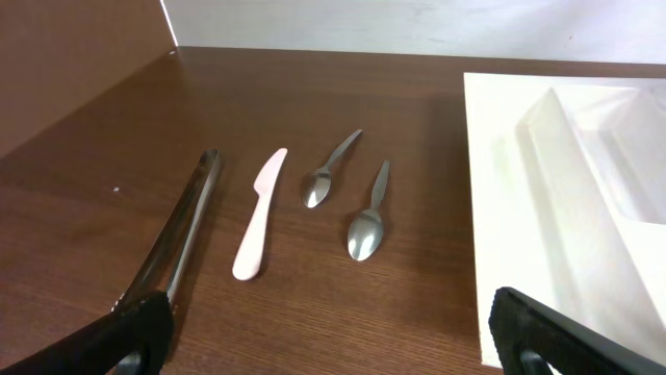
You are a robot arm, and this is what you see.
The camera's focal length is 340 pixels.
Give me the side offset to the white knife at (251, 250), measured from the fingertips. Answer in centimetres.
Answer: left by 6.8
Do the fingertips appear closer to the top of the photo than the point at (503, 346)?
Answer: yes
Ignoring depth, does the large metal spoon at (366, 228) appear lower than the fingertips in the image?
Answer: no
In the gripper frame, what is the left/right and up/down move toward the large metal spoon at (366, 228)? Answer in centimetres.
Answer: right by 2.7; down by 7.8
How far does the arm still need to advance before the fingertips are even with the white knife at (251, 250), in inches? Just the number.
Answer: 6.2
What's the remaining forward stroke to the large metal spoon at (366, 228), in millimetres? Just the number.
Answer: 162
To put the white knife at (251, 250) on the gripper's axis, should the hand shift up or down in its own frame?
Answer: down
